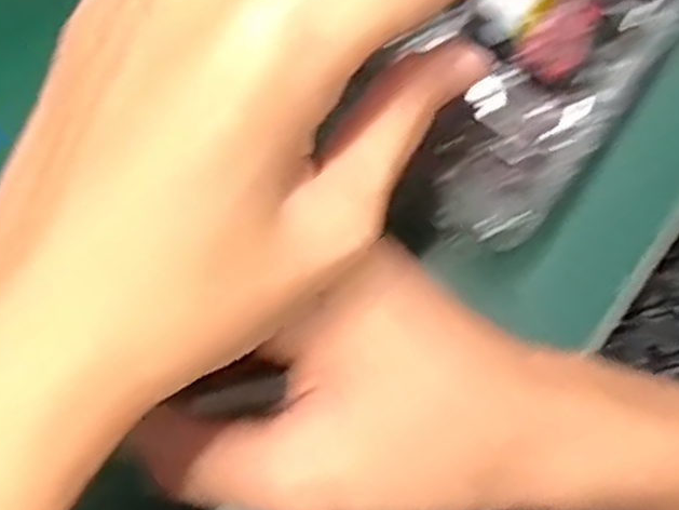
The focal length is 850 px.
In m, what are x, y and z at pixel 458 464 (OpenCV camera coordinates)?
(0.034, 0.058, 0.256)

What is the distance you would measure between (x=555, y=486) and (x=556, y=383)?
1.18 inches

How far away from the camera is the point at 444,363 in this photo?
0.26 m

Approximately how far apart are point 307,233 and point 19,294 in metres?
0.06

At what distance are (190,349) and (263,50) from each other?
63mm

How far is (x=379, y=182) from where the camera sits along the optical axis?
20.1cm

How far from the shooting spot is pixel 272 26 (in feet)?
0.54

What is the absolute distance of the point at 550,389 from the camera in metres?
0.27

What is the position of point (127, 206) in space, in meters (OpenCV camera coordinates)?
(-0.044, -0.010, 0.176)

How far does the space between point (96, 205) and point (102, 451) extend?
5.1cm

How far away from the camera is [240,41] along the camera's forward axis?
0.545ft

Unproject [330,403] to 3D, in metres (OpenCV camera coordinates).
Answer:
(-0.003, 0.040, 0.243)

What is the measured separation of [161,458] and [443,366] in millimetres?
85

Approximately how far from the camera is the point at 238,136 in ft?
0.55

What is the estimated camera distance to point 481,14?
0.25 metres

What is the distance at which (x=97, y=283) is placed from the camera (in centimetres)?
17.8

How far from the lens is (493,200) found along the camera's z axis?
0.953 ft
